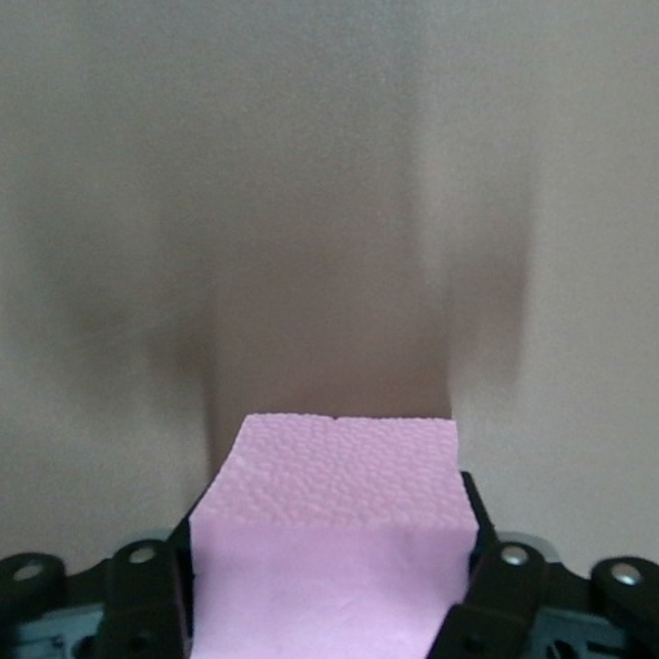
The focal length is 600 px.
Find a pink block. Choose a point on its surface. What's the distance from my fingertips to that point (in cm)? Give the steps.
Where the fingertips would meet: at (343, 521), depth ≈ 16.4 cm
Pink block: at (334, 524), depth ≈ 11.7 cm
Forward = object depth − fingertip depth = 11.7 − 16.4 = -4.7 cm
Right of the fingertips ≈ 0.1 cm
Down from the fingertips ≈ -1.7 cm
Distance = √(forward² + right² + down²) = √((-4.7)² + 0.1² + (-1.7)²) = 5.0 cm
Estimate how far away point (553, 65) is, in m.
0.157
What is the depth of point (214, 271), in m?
0.161
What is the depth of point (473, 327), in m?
0.170
